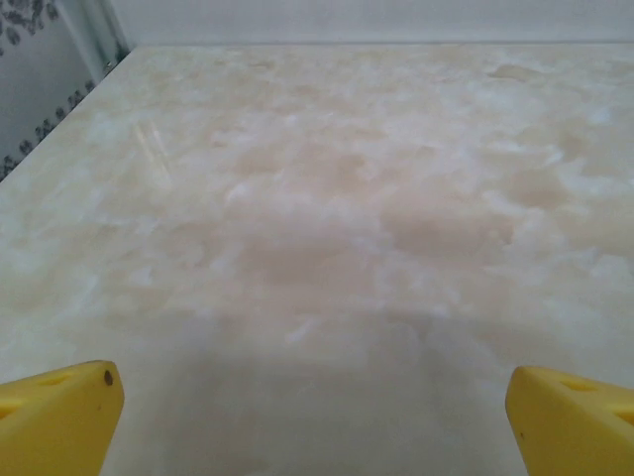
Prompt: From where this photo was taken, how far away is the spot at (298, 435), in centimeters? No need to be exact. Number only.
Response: 15

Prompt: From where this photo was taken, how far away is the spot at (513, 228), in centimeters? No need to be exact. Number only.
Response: 21

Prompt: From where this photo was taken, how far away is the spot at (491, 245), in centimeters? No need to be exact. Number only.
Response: 20

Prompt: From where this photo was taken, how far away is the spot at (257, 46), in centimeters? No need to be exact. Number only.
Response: 39

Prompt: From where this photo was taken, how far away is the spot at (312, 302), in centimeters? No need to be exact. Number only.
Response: 19

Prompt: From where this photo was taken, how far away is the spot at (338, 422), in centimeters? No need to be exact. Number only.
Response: 15

